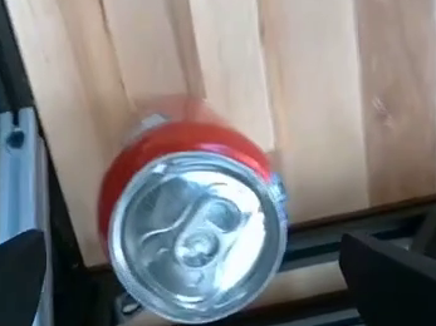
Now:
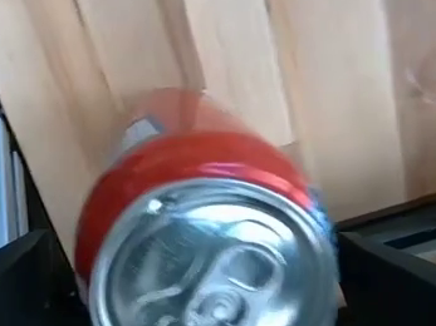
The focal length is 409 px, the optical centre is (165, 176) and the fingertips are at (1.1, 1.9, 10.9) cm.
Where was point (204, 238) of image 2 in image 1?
[192, 192]
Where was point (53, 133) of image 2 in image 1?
[75, 125]
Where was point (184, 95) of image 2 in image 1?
[188, 100]
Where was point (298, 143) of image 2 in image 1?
[280, 151]
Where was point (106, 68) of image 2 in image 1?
[124, 74]
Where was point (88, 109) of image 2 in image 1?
[106, 108]
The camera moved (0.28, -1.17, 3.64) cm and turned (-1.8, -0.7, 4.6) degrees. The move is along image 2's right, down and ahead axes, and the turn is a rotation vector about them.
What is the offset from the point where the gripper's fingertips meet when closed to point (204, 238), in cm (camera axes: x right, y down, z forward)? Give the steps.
Same point in image 1: (192, 192)
Lens distortion: small
With the camera's turn undone = (192, 192) rotated by (1.8, 0.7, -4.6) degrees = (198, 177)
Disparity in y = 177 - 238 = -61 px
Pixels from centre = 177 - 176 = 1 px
Depth = (focal length * move down - pixels from centre * move ahead) / disparity = (409 * (-1.17) - 1 * 3.64) / (-61) = (-478.53 - 3.64) / (-61) = -482.17 / (-61) = 7.9 cm
Right of the camera = (x - centre x) * depth / focal length = (204 - 165) * 7.9 / 409 = 0.8 cm
Down from the camera = (y - centre y) * depth / focal length = (238 - 176) * 7.9 / 409 = 1.2 cm
Offset = (right, down, depth) - fingertips = (0.8, 1.2, 7.9) - (1.1, 1.9, 10.9) = (-0.3, -0.7, -3.0) cm
Between the fingers? maybe
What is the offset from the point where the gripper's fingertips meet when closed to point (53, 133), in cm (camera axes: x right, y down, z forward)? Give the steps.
Same point in image 1: (75, 125)
Lens distortion: small
With the camera's turn undone = (75, 125) rotated by (1.8, 0.7, -4.6) degrees = (76, 119)
Disparity in x = 76 - 53 = 23 px
Pixels from centre = 76 - 165 = -89 px
Depth = (focal length * move right - pixels from centre * move ahead) / disparity = (409 * 0.28 - (-89) * 3.64) / 23 = (114.52 - (-323.96)) / 23 = 438.48 / 23 = 19.1 cm
Right of the camera = (x - centre x) * depth / focal length = (53 - 165) * 19.1 / 409 = -5.2 cm
Down from the camera = (y - centre y) * depth / focal length = (133 - 176) * 19.1 / 409 = -2.0 cm
Offset = (right, down, depth) - fingertips = (-5.2, -2.0, 19.1) - (1.1, 1.9, 10.9) = (-6.3, -3.9, 8.2) cm
Between the fingers? no
